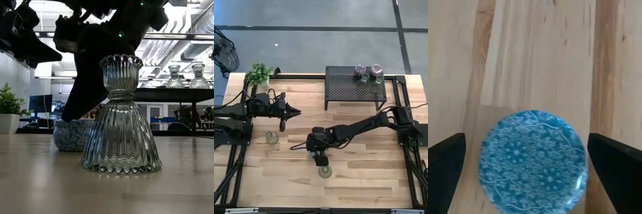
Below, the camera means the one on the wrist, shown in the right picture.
What's the depth to the blue patterned round holder near [532, 160]? Answer in a sentence. Answer: Its depth is about 9.9 cm.
which direction should the robot hand go, and how much, to face the blue patterned round holder near [532, 160] straight on
Reply in plain English. Answer: Needs 0.0 cm right and 0.5 cm down to point at the blue patterned round holder near [532, 160].
